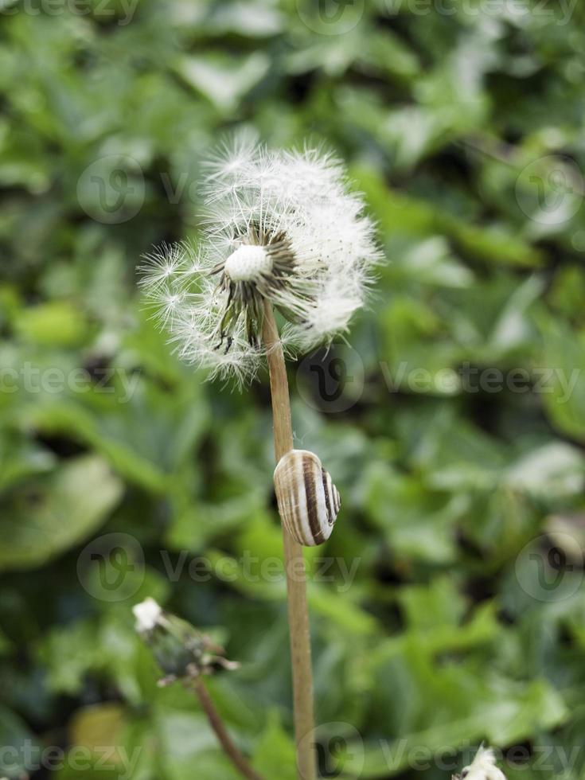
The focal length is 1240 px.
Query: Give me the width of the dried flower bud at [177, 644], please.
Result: about 1.2 centimeters
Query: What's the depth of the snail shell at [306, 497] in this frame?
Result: about 18.3 centimeters
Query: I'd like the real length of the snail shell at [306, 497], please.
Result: about 1.4 centimeters
